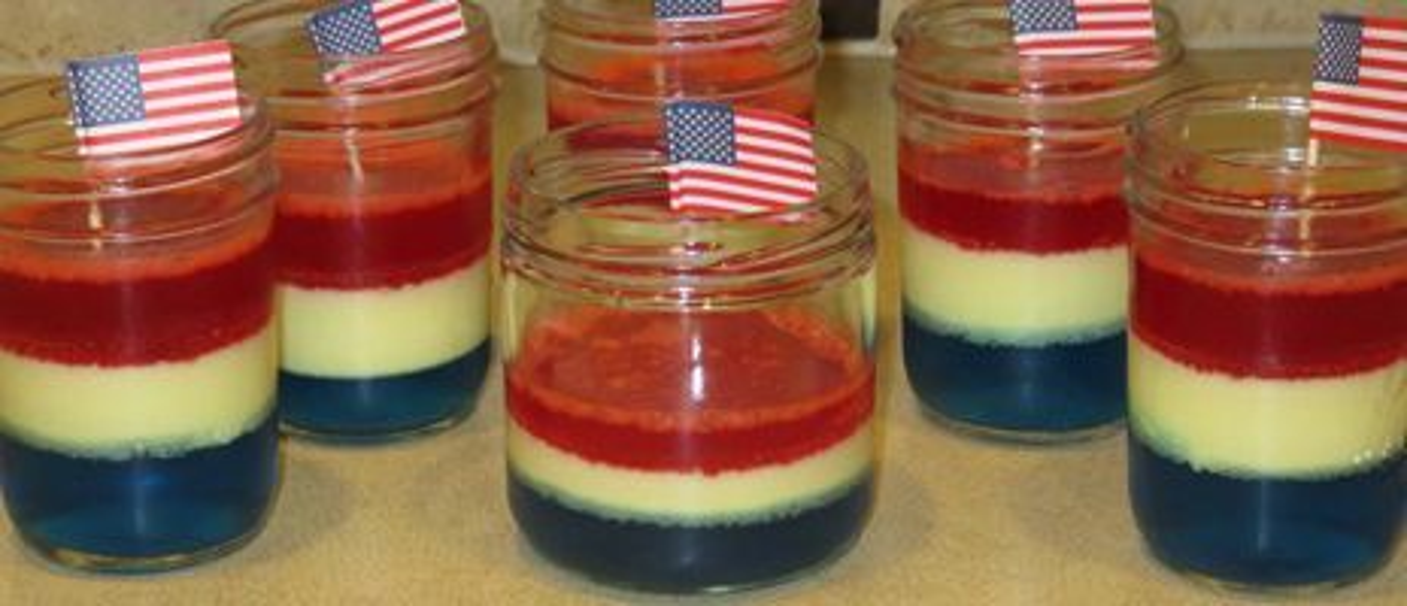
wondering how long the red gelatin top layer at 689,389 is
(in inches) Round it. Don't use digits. three inches
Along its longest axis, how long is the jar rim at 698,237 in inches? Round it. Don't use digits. three inches
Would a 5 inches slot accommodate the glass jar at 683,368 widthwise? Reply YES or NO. YES
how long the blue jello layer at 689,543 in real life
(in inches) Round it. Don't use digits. three inches
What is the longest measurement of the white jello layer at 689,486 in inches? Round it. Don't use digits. three inches
